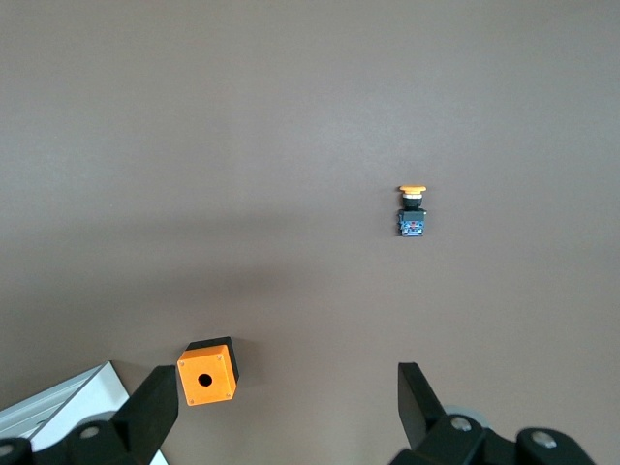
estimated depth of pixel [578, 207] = 23.3 in
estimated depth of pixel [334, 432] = 25.9 in
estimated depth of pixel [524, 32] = 21.6 in
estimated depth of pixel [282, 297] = 24.2 in
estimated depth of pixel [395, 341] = 24.8 in
